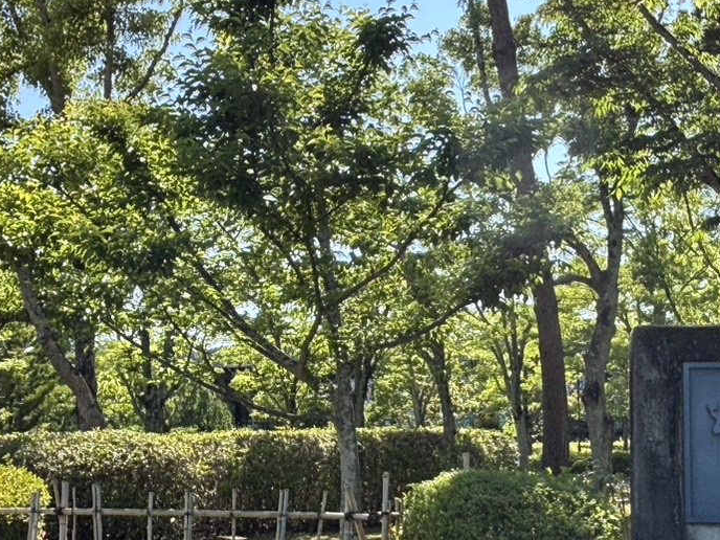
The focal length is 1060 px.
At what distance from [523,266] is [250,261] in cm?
232

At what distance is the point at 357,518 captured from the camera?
25.3 ft

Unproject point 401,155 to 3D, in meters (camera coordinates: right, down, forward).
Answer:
(0.35, -0.91, 8.67)

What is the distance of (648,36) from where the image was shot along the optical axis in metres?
11.2

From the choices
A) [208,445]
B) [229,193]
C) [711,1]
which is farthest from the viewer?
[208,445]

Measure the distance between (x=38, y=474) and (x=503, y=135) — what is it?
852 centimetres

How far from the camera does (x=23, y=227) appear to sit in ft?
33.0

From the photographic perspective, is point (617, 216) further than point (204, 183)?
Yes

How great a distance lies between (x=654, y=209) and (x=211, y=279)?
12.1m

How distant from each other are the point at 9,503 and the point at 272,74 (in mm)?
4990

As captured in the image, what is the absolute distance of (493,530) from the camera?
20.5 ft

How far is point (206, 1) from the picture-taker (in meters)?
9.16

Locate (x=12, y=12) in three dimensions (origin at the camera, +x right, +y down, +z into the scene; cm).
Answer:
(-611, -454, 2065)

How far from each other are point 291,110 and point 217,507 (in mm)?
9078

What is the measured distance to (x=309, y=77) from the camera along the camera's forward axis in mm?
8926

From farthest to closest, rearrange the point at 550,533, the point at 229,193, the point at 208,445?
the point at 208,445, the point at 229,193, the point at 550,533

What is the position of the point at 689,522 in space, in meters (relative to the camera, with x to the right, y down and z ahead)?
(2.24, 1.72, 6.93)

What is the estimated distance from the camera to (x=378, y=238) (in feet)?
30.1

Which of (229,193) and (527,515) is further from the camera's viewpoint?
(229,193)

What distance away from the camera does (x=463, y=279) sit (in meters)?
9.22

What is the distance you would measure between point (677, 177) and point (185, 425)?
1403 inches

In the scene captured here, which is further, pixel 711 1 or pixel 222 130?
pixel 711 1

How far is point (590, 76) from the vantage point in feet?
36.3
